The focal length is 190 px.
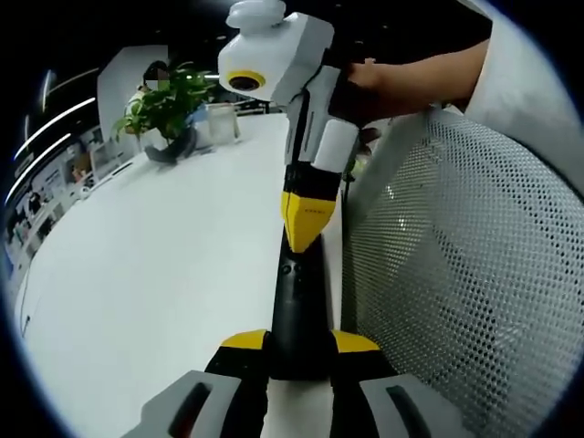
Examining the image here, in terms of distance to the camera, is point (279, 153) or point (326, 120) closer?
point (326, 120)

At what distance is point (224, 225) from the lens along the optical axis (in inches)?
8.64

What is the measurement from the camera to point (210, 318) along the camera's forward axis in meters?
0.13

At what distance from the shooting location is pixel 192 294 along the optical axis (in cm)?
14.6

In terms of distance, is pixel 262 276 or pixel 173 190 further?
pixel 173 190

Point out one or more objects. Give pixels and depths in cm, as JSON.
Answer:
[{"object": "white table", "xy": [165, 274], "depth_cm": 16.1}, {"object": "black remote control", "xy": [297, 306], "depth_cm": 12.3}, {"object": "potted plant", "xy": [170, 114], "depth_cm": 40.3}]

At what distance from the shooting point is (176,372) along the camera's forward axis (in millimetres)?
91

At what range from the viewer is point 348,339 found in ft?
0.29

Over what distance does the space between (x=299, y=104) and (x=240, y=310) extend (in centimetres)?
16.3

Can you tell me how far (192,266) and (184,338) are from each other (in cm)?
7.7

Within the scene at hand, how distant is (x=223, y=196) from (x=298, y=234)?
0.19 metres

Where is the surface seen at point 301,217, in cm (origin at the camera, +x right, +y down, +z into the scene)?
(0.0, -1.0, 12.2)

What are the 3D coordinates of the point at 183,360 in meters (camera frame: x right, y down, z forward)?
(-0.087, 0.094, 0.100)

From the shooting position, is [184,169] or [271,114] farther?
[271,114]

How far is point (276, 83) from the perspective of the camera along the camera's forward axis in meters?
0.10

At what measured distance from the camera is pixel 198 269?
0.551 ft

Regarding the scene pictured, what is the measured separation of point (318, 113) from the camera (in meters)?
0.09

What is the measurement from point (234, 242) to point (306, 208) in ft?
0.37
